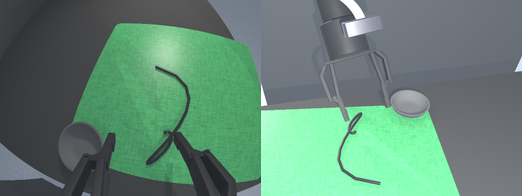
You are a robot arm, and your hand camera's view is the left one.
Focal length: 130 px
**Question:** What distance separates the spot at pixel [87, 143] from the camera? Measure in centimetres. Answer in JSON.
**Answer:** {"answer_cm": 18.8}

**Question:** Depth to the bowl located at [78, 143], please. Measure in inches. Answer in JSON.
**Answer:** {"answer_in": 7.5}

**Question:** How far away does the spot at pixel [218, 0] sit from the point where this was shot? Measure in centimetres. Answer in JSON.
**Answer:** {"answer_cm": 133.2}

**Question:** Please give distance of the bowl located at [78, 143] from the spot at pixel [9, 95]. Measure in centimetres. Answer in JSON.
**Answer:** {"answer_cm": 33.9}

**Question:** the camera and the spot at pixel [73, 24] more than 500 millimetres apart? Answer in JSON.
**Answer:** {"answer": false}

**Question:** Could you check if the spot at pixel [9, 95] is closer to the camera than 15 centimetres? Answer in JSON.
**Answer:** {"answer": false}

